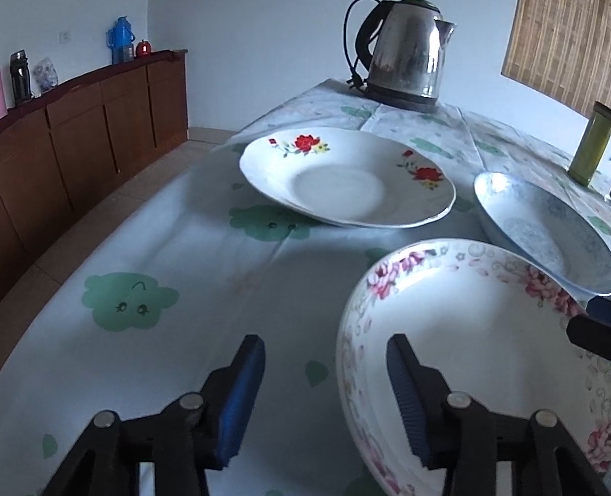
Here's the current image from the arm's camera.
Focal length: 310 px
Which is closest to the camera between the steel kettle seen at column 404, row 57 and the pink-flowered plate seen at column 490, row 353?

The pink-flowered plate

How far into the scene is the blue-patterned plate seen at column 545, row 228, counting from the camera, in millimetres?

About 255 millimeters

what's the real distance the blue-patterned plate seen at column 545, row 228 to the pink-flowered plate seen at column 490, row 353
(Unit: millimetres)

About 205 millimeters

Check if the spot at pixel column 510, row 438 is closer to camera than the red-flowered plate seen at column 349, row 177.

Yes

how much farther is the spot at pixel column 117, row 40 compared to the spot at pixel column 492, row 426
(Unit: millimetres)

About 1458 millimeters

What's the distance to the spot at pixel column 383, row 94 from the camera position, in millimetres?

About 552 millimeters

I'd like to know the distance between the red-flowered plate seen at column 349, row 177 and the spot at pixel column 492, row 426. (Unit: millimetres)

About 249 millimeters

